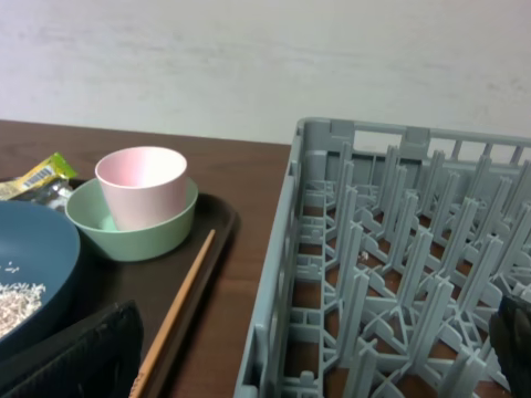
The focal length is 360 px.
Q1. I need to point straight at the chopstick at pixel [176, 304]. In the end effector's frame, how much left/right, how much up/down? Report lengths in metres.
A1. left 0.110 metres, down 0.129 metres

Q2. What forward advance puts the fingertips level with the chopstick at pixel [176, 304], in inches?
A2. about 6.1 inches

